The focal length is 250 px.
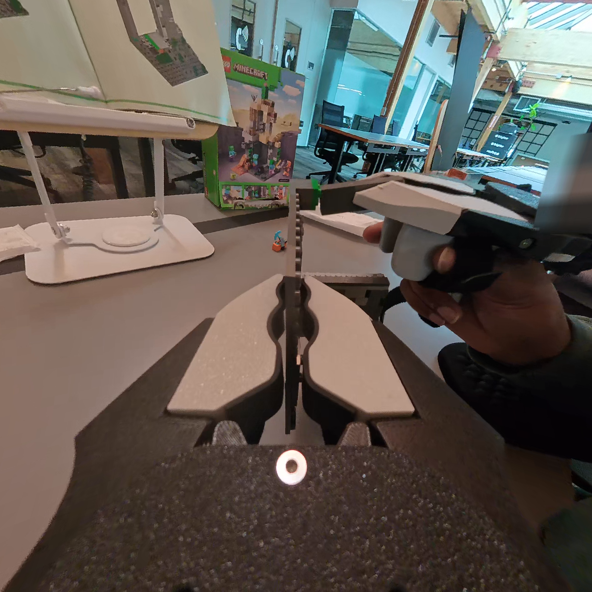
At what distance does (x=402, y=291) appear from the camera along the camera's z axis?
220mm

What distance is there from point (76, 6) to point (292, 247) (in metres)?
0.367

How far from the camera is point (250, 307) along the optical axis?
0.100 m

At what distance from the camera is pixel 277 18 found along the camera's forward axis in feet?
13.856

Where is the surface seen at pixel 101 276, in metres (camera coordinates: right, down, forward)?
(-0.250, -0.025, 0.319)

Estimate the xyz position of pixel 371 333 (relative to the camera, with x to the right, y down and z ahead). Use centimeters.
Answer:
(2.7, 1.3, 8.9)

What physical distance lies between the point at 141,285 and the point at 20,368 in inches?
5.44

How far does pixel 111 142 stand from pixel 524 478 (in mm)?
1888

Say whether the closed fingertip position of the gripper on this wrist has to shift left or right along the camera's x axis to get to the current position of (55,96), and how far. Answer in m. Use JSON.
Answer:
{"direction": "left", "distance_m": 0.233}

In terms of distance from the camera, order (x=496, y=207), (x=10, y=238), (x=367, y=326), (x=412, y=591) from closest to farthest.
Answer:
(x=412, y=591), (x=367, y=326), (x=496, y=207), (x=10, y=238)

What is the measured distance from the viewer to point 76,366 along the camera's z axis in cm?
22.3

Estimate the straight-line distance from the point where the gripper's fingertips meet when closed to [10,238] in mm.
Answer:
420

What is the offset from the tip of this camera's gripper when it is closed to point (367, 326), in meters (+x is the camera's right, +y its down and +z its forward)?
(0.028, 0.020, -0.052)

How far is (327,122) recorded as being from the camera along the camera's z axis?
3.474 metres

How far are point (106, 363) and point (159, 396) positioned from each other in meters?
0.220

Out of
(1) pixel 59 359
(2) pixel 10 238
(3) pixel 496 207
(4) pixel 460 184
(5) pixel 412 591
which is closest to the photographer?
(5) pixel 412 591

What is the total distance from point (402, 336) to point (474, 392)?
0.331 feet

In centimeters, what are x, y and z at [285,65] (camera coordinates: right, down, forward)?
(-20.3, -440.2, 474.4)

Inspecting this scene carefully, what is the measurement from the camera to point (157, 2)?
297 millimetres

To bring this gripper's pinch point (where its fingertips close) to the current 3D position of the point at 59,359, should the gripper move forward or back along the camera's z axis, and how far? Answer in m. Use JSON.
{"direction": "forward", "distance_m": 0.081}

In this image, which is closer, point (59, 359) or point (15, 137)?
point (59, 359)

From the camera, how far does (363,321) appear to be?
3.74 inches

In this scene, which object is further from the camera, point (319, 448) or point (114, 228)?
point (114, 228)

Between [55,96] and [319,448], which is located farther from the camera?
[55,96]

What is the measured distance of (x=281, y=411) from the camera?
0.229m

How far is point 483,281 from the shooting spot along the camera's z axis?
0.151 m

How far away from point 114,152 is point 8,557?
2039mm
